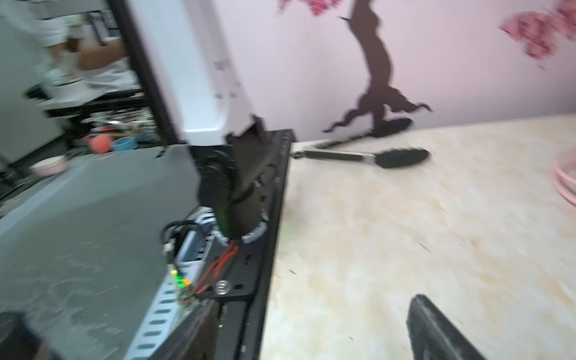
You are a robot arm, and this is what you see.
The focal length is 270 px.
depth excess of the point at (385, 164) over the point at (330, 295): 15.3 centimeters
viewer distance to the point at (434, 108): 58.7 centimeters
true distance the point at (385, 164) to the point at (135, 72): 53.6 centimeters
nearest pick (the point at (135, 72), the point at (278, 241)): the point at (278, 241)
